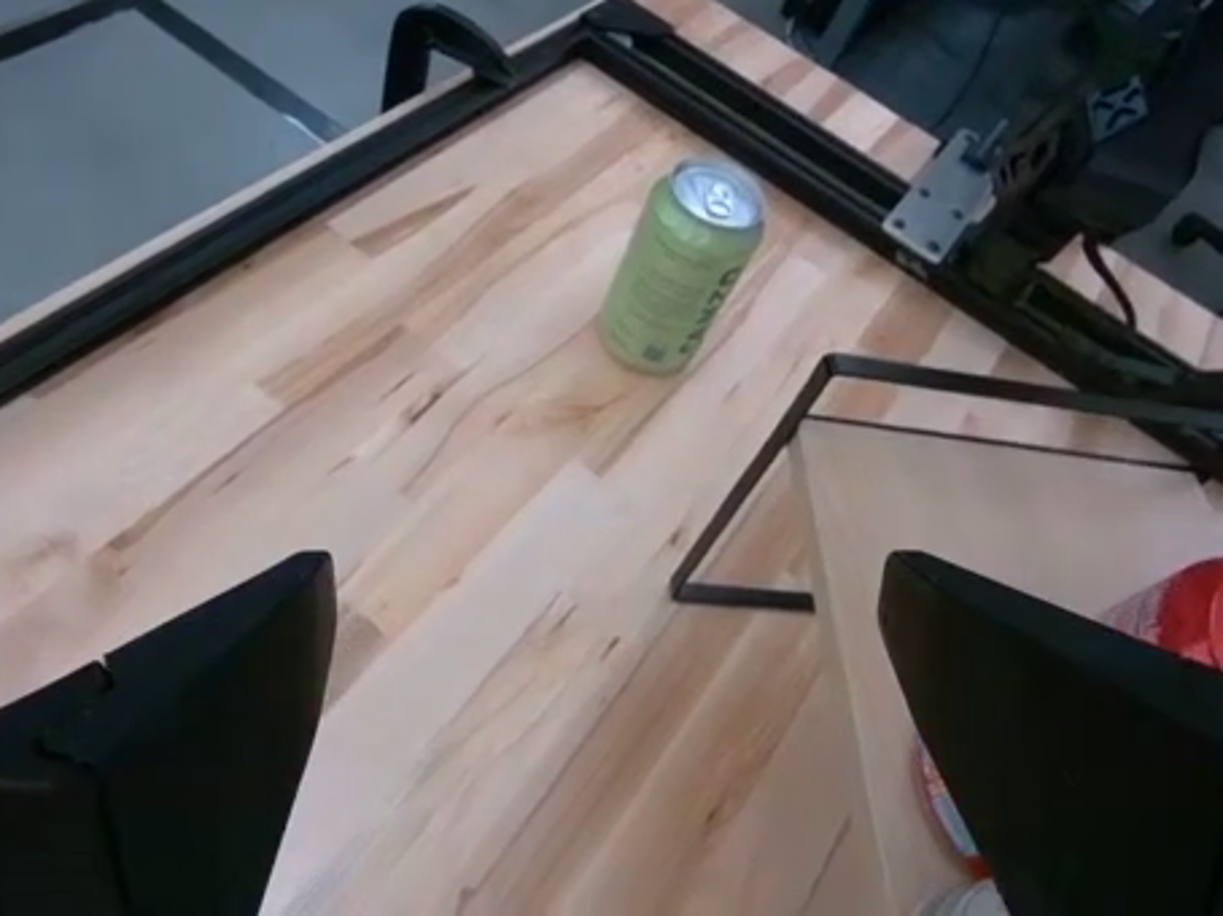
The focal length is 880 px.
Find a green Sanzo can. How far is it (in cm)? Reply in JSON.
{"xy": [699, 227], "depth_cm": 45.6}
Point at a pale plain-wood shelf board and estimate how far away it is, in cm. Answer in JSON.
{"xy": [1076, 526], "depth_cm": 35.9}
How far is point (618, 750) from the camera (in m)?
0.417
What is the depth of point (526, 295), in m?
0.568
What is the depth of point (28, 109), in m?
1.683
